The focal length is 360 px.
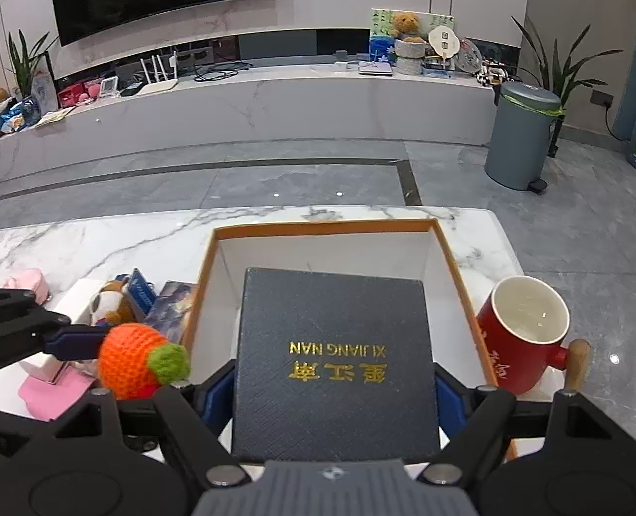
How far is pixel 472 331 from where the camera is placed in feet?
0.826

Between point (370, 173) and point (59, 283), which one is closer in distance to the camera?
point (59, 283)

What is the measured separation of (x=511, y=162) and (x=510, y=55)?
2.205 ft

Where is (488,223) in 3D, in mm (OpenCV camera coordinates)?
(259, -54, 516)

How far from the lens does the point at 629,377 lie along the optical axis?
67.0 centimetres

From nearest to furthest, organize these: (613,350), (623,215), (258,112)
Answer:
(613,350) < (623,215) < (258,112)

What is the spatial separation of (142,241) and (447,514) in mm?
586

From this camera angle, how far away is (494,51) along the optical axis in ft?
4.774

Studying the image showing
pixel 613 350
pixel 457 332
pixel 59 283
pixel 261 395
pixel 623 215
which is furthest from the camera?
pixel 623 215

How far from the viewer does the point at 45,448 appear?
50 millimetres

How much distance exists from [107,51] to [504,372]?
2.372m

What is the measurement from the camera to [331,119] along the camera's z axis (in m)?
1.613

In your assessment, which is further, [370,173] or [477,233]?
[370,173]

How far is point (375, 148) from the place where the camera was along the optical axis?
157.4cm

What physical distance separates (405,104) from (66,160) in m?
2.037

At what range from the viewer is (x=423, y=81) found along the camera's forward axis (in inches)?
56.21

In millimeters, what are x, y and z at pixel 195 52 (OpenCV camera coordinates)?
(-666, -1112, 1674)

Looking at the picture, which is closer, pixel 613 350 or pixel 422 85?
pixel 613 350

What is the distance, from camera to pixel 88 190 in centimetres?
155.9

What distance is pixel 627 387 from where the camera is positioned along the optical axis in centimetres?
65.2

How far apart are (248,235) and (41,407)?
30.8cm

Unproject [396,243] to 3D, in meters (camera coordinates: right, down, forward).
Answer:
(0.081, -0.015, 0.371)

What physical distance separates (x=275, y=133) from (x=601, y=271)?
1.506m
